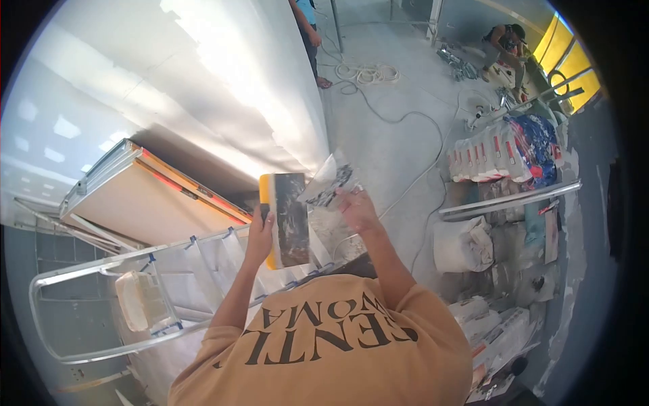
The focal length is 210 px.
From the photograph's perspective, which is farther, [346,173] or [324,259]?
[324,259]

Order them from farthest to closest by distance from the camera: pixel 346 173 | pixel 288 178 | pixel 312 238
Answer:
pixel 312 238 > pixel 288 178 > pixel 346 173

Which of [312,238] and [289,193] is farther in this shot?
[312,238]

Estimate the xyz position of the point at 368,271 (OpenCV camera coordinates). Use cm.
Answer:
(21.8, 21.5, 68.0)

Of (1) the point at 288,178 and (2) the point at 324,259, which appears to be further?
(2) the point at 324,259

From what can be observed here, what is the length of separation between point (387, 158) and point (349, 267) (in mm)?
1144

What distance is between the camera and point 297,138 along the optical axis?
97.7cm

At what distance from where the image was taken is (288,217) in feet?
1.775

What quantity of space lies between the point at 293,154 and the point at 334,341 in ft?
3.274

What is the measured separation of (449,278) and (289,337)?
1435mm

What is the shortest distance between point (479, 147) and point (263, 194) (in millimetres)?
1193

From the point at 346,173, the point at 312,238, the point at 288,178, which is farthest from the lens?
the point at 312,238

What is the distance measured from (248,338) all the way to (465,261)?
1.346 meters

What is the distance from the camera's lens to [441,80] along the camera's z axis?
4.608 ft

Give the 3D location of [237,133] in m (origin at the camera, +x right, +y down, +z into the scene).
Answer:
(-0.288, -0.322, 0.804)

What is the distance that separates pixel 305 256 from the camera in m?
0.566

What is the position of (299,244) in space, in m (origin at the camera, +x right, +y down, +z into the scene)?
(-0.017, 0.092, 0.551)

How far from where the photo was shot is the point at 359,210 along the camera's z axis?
0.473 meters

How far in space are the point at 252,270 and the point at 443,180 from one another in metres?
1.533

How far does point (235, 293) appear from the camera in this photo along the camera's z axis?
44.2cm

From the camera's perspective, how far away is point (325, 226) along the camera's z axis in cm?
159.8

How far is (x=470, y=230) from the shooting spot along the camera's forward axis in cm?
98.0

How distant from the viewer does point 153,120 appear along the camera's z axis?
572mm
